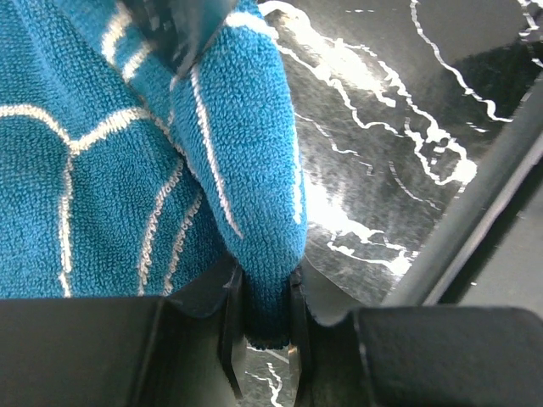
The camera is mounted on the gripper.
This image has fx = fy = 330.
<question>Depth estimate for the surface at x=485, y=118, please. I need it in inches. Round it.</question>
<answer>7 in</answer>
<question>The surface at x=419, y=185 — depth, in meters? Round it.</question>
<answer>0.18 m</answer>
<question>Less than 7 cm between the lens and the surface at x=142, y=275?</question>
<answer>no</answer>
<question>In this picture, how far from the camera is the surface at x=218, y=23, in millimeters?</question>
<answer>97 mm</answer>
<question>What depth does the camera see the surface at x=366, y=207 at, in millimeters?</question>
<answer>171 mm</answer>
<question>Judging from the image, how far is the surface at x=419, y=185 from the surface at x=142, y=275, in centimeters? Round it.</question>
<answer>14 cm</answer>
